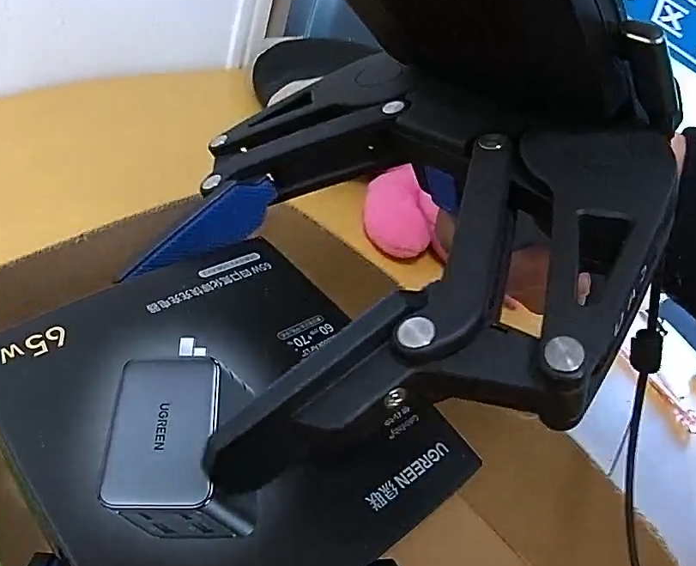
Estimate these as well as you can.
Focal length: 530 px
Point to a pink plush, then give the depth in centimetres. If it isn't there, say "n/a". x=397, y=216, 49.8 centimeters
